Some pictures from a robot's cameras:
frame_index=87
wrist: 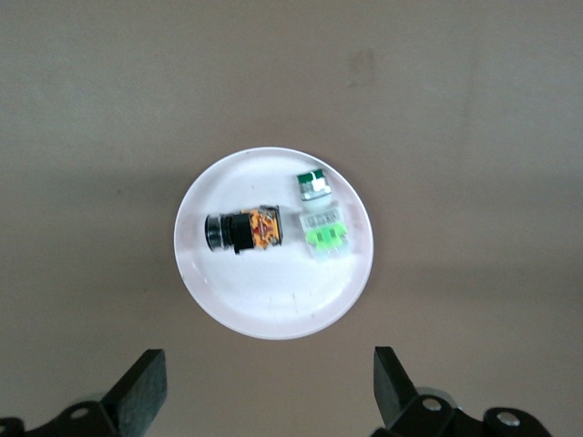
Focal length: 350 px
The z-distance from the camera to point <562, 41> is twenty-nine centimetres.
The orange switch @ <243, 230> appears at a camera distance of thirty-one centimetres.
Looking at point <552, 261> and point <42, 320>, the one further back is point <42, 320>.
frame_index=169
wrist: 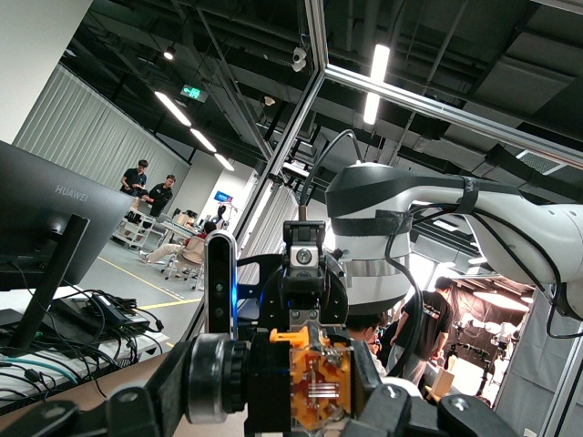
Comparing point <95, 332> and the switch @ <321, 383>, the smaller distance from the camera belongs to the switch @ <321, 383>.
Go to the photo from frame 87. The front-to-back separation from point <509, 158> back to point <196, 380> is seven centimetres.
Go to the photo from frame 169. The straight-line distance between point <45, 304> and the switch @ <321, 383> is ninety-one centimetres.
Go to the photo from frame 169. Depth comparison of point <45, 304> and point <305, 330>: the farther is point <45, 304>.
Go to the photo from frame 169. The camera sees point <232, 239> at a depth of twenty-two centimetres.
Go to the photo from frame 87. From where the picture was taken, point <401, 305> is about thirty-five centimetres away.
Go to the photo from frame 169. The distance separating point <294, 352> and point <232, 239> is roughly ten centimetres.
